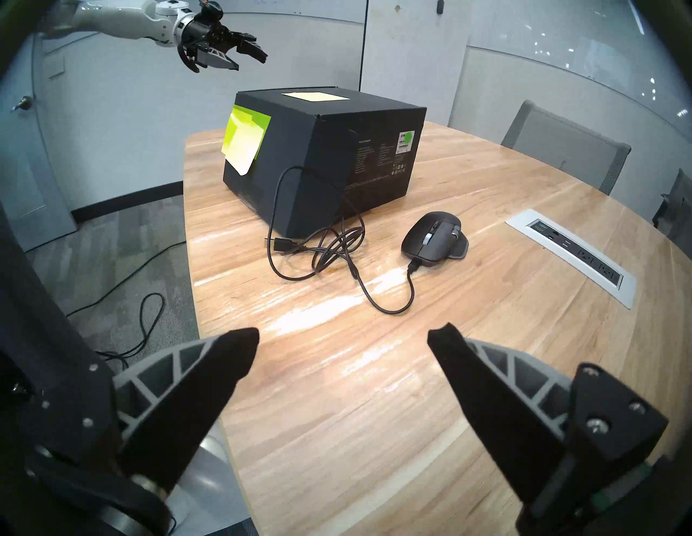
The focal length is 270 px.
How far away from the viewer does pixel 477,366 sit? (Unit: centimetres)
7.6 centimetres.

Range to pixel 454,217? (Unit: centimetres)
35.3 centimetres.

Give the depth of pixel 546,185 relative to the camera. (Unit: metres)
0.628 metres.

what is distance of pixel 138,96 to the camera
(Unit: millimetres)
1417 millimetres.

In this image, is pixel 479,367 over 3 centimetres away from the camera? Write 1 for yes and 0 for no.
1

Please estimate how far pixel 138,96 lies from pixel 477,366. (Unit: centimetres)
220.6 centimetres.

